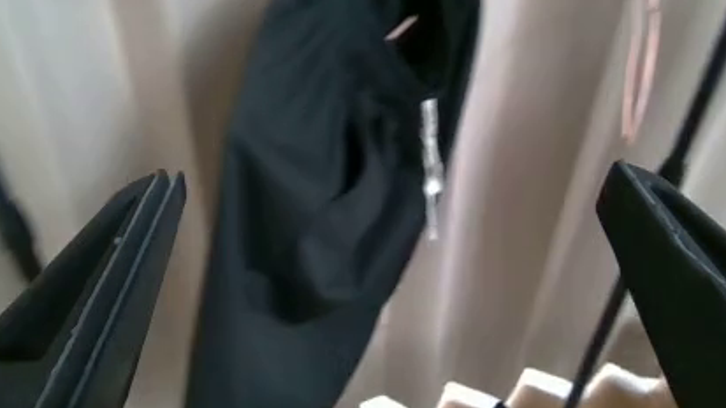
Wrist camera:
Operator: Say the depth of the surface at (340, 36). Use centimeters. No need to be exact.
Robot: 46 cm
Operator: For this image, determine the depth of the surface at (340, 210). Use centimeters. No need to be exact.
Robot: 50 cm
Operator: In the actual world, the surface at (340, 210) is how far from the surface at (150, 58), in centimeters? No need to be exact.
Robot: 39 cm
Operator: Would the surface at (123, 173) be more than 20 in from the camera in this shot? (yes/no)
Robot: yes
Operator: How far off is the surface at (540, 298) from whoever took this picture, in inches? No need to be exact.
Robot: 46 in
